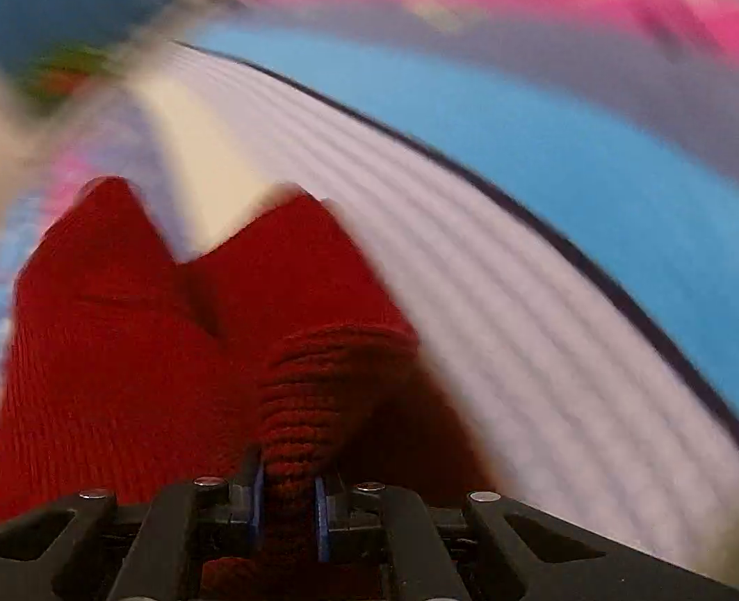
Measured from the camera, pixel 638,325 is 23.0 centimetres away.
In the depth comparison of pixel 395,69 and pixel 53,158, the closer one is pixel 395,69.
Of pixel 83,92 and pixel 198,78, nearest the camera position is pixel 198,78.
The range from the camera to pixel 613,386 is 22.0 centimetres.
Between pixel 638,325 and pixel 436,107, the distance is 28.5 centimetres.
